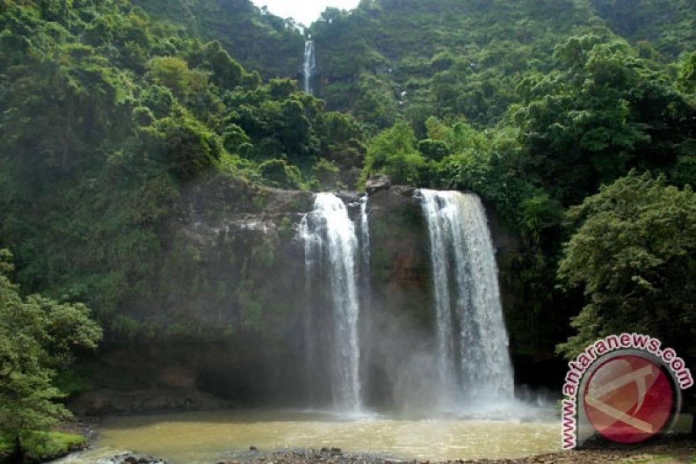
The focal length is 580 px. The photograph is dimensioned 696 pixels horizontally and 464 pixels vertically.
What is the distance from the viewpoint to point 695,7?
2336 inches

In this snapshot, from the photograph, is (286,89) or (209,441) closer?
(209,441)

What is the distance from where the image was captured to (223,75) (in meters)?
52.1

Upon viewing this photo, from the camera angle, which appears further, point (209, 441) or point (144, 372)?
point (144, 372)

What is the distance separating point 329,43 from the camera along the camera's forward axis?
7438 cm

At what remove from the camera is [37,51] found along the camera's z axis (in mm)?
29891

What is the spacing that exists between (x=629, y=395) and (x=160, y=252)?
61.5ft

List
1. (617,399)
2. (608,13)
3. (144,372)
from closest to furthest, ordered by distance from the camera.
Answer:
(617,399) → (144,372) → (608,13)

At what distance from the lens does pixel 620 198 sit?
16344 millimetres

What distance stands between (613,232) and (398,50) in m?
63.8

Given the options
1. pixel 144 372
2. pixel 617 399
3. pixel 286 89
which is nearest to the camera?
pixel 617 399

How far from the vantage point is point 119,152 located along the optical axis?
26906 millimetres

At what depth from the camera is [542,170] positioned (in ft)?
95.8

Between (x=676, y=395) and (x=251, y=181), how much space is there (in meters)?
22.5

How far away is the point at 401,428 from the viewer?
19016mm

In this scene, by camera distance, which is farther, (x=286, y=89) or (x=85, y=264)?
(x=286, y=89)

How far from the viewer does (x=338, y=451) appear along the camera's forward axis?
1533cm

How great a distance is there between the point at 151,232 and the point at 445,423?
48.3 feet

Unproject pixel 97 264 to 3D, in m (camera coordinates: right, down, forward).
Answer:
(-10.63, 1.39, 24.70)

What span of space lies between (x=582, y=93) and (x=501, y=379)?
47.5 ft

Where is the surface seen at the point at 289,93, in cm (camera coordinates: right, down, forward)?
(-486, -1153, 4850)

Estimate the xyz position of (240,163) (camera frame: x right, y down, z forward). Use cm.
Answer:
(-647, -410, 3500)

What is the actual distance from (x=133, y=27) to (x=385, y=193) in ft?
99.3
